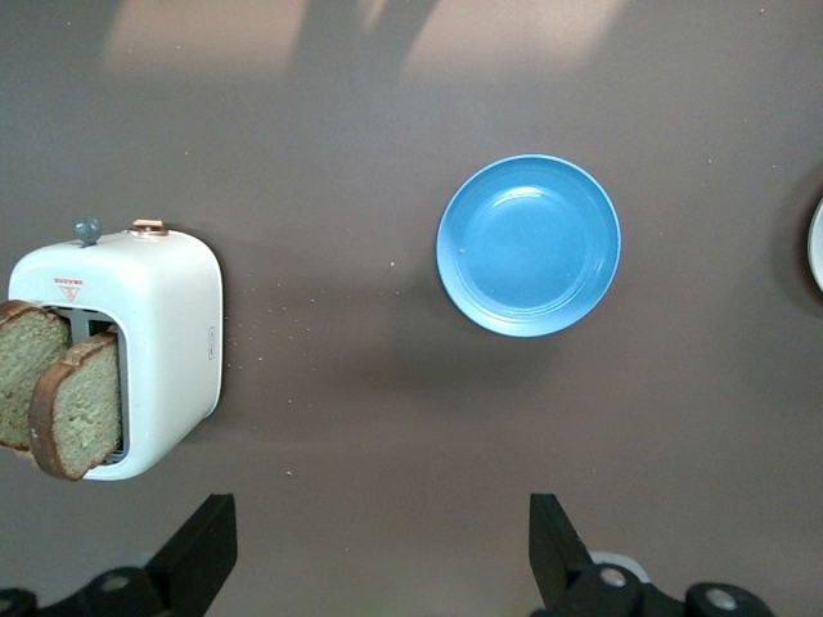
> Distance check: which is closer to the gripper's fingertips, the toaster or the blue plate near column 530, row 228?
toaster
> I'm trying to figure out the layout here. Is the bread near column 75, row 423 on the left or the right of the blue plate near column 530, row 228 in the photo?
left
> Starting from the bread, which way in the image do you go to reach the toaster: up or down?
up
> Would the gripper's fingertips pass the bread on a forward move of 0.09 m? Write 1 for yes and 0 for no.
0
